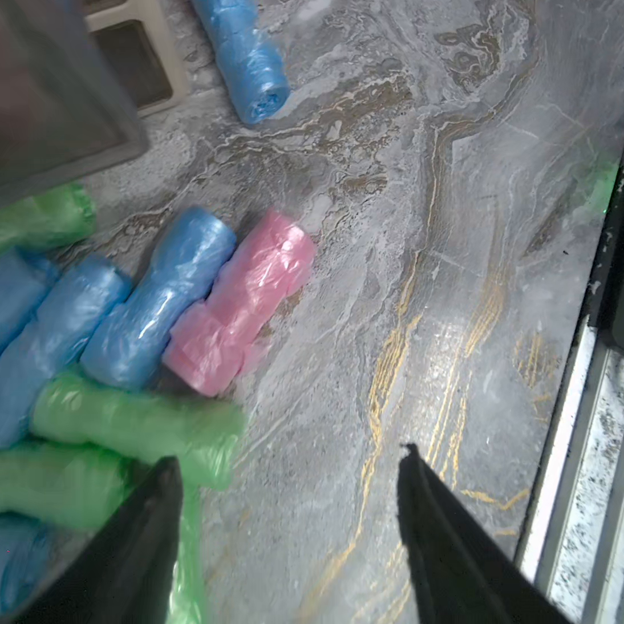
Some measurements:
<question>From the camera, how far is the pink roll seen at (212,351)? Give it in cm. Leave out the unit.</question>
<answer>20.2</answer>
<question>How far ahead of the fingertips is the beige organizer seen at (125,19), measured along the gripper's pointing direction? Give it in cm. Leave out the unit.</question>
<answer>15.8</answer>
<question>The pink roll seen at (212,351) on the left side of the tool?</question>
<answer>yes</answer>
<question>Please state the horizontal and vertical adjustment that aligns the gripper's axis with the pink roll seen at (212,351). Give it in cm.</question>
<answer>left by 4.3, down by 4.2</answer>
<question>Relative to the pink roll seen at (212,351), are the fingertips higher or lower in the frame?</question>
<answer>lower</answer>
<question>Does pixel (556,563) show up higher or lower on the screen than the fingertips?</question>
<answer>lower</answer>
